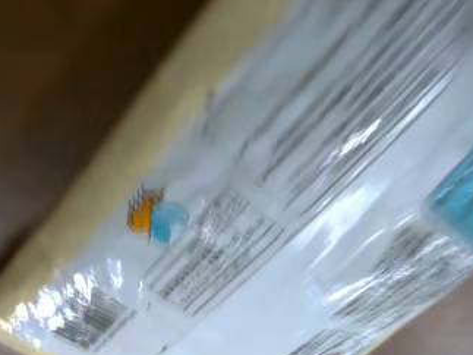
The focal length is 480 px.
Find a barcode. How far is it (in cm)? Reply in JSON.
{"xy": [103, 314], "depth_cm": 18.0}
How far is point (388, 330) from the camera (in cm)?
19.8
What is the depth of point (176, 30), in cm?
14.1
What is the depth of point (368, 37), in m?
0.13
